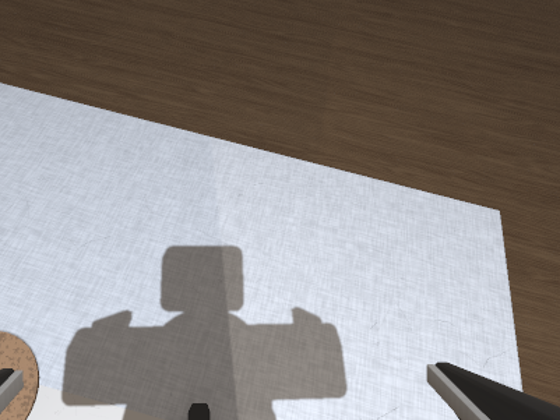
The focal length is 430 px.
<question>What's the additional depth of pixel (218, 0) compared with pixel (14, 357)? (Unit: m)</question>
<answer>1.48 m</answer>
<question>Less than 3 m from the camera: is that where pixel (23, 60) is? True or false?</question>
<answer>true</answer>
<question>Where along the depth axis is pixel (517, 34), counting from the camera? (Unit: m)</question>
<answer>1.99 m</answer>
<question>From where this photo was taken, how far away is pixel (80, 27)? (Unit: m)</question>
<answer>1.57 m</answer>
<question>Distance between pixel (486, 183) and pixel (517, 34) please
(Unit: m)</question>
<answer>0.95 m</answer>
<question>distance from camera to pixel (298, 120)? (Unit: m)</question>
<answer>1.48 m</answer>
<question>Please determine how far apart pixel (14, 357) and pixel (298, 120) are. (Unit: m)</question>
<answer>1.26 m</answer>
